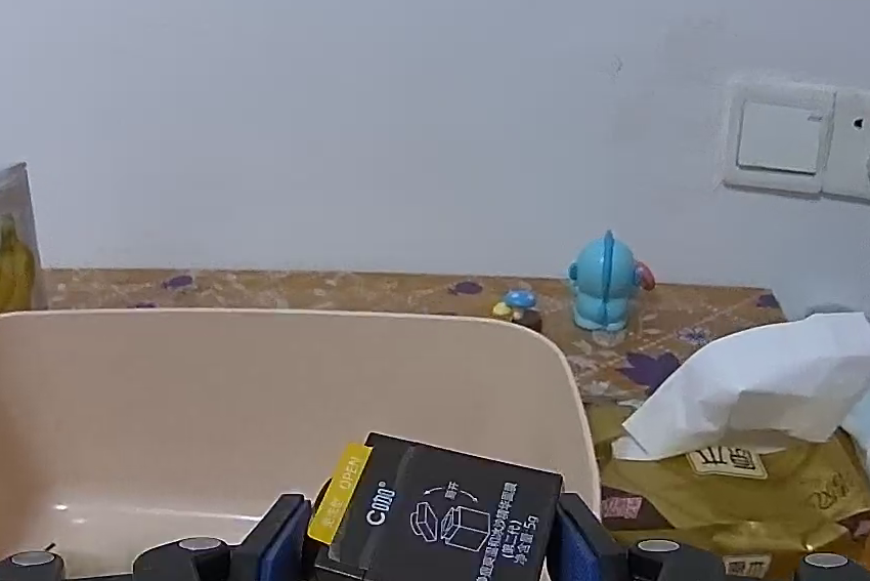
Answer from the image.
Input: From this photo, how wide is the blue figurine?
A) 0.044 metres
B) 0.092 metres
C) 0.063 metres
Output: C
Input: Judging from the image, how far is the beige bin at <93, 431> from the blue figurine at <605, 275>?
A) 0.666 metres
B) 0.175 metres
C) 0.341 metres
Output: C
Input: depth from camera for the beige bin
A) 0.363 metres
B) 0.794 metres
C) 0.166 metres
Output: A
